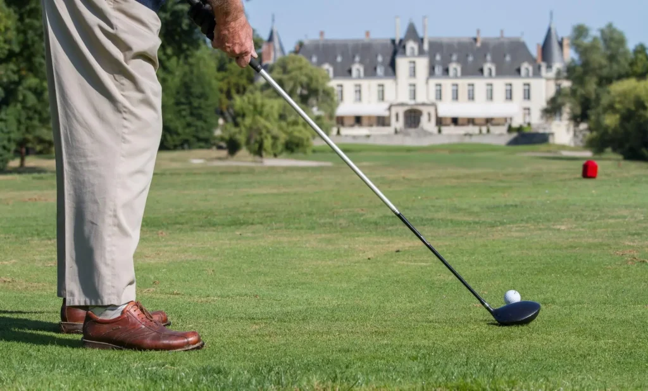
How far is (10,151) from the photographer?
40094mm

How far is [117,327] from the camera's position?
460cm

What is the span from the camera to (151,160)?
4707 millimetres

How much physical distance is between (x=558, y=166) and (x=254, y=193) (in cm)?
2320

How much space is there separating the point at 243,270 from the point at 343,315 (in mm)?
2917

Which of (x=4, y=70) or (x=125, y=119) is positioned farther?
(x=4, y=70)

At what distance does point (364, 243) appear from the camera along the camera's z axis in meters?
11.5

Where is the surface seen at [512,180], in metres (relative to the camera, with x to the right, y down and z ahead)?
(5.41, -0.42, 27.56)

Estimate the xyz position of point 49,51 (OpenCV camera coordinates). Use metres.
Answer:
(-1.31, -0.68, 4.55)

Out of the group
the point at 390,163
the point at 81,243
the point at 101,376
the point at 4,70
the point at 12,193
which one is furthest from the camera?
the point at 390,163

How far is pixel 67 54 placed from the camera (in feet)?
15.0

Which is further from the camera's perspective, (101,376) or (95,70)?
(95,70)

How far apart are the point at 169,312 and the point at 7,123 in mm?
34899

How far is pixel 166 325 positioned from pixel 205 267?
371 cm

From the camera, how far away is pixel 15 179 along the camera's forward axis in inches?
1243

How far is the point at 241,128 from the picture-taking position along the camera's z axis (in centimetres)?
5269

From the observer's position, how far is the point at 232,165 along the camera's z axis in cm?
4753

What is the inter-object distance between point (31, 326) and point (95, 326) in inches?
34.7

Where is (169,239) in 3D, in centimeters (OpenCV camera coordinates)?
(-194, 56, 1204)

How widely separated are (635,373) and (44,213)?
14186 millimetres

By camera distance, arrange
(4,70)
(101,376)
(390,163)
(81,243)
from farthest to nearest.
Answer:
(390,163)
(4,70)
(81,243)
(101,376)

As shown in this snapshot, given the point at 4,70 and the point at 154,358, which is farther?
the point at 4,70

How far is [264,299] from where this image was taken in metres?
6.69
